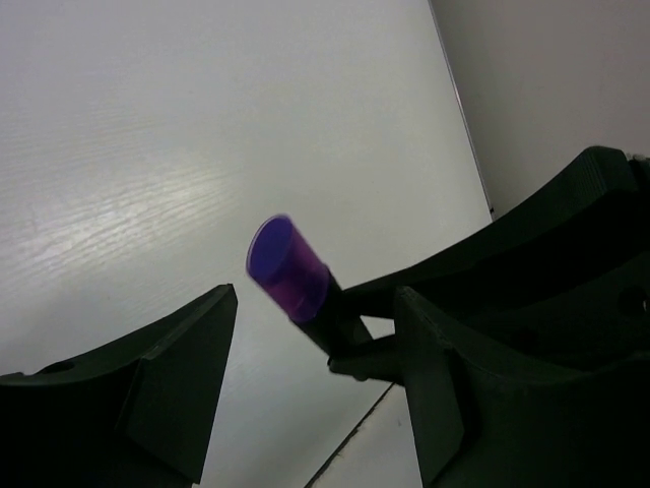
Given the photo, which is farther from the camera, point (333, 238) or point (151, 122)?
point (333, 238)

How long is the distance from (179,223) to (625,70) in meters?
0.72

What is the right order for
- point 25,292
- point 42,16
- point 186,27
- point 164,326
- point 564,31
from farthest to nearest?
point 564,31 > point 186,27 > point 42,16 > point 25,292 > point 164,326

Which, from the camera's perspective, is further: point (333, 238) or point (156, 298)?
point (333, 238)

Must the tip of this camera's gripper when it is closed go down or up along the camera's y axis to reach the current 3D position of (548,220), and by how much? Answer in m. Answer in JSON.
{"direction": "up", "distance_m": 0.027}

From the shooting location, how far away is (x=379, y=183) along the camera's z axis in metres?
0.53

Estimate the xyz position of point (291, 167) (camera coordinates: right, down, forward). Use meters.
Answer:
(-0.039, -0.082, 0.425)

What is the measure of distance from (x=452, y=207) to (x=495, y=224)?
1.745 ft

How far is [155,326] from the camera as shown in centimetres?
10.1

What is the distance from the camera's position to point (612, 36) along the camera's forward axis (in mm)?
627

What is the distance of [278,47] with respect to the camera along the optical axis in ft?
1.41

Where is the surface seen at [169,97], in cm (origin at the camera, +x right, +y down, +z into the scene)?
(-13.6, -12.5, 33.7)

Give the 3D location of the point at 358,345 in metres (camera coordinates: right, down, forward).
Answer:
(0.012, 0.043, 0.170)

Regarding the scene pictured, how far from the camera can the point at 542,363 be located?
76 mm

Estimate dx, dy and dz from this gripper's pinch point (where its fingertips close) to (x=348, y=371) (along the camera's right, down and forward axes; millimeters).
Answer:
(16, 38, 26)

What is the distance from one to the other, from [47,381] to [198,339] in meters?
0.05

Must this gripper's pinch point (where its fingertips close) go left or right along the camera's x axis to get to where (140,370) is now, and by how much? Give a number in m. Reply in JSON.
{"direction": "left", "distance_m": 0.030}

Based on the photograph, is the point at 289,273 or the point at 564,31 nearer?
the point at 289,273

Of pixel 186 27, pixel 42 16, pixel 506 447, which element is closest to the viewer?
pixel 506 447

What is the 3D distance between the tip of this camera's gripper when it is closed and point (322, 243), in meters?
0.29

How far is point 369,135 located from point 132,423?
0.49 metres

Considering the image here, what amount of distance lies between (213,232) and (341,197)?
0.17 m

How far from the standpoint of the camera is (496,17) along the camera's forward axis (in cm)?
71.4

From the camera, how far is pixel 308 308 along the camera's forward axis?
0.483 ft

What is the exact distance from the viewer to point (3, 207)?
25.1 cm

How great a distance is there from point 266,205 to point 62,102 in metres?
0.18

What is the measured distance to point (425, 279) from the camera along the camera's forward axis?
164 mm
